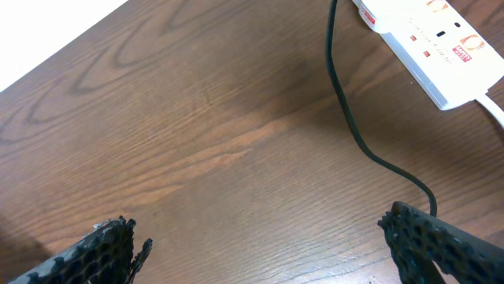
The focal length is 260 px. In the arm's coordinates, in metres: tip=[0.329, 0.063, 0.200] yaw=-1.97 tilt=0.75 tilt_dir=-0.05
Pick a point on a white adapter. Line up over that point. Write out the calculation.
White adapter: at (450, 59)
Going straight down, the gripper lands at: (305, 219)
Gap right in the picture: about 0.151 m
Gap up in the picture: about 0.153 m
Picture right, in the arm's axes = (cos(yaw), sin(yaw)) = (cos(-1.97), sin(-1.97)) = (-0.389, -0.921)
Picture up, in the arm's axes = (-sin(yaw), cos(yaw)) = (0.921, -0.389)
Move = gap right * picture right + gap up * picture up = 0.151 * (-0.389, -0.921) + 0.153 * (0.921, -0.389) = (0.082, -0.199) m
Target = tip + move = (0.329, 0.063) + (0.082, -0.199) = (0.411, -0.136) m
Distance to move = sqrt(0.082^2 + (-0.199)^2) = 0.215 m
Lined up before moving (within 0.02 m)? 0.215 >= 0.02, so no
